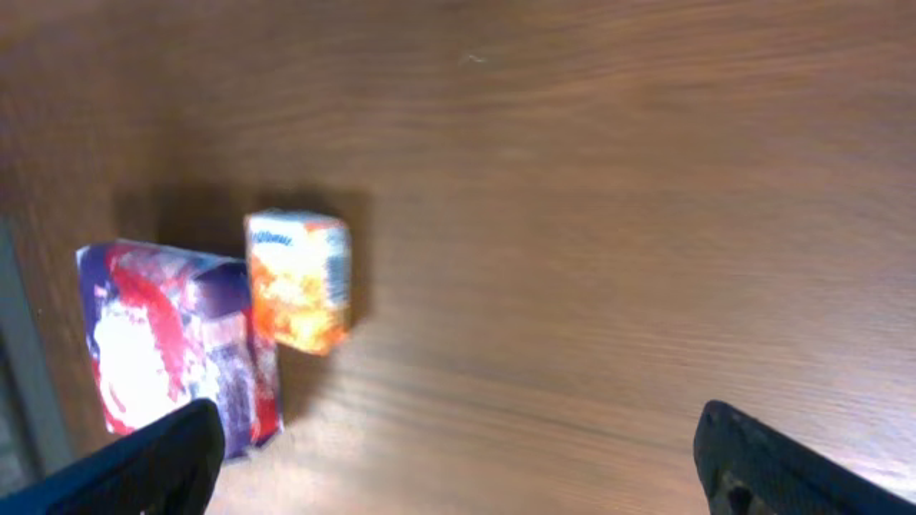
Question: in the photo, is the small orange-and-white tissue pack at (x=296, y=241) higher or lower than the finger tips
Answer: higher

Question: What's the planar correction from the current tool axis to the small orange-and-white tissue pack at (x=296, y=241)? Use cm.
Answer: 8.5 centimeters left, 2.4 centimeters down

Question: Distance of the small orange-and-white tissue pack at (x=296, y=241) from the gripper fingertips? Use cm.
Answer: 17.9 centimeters

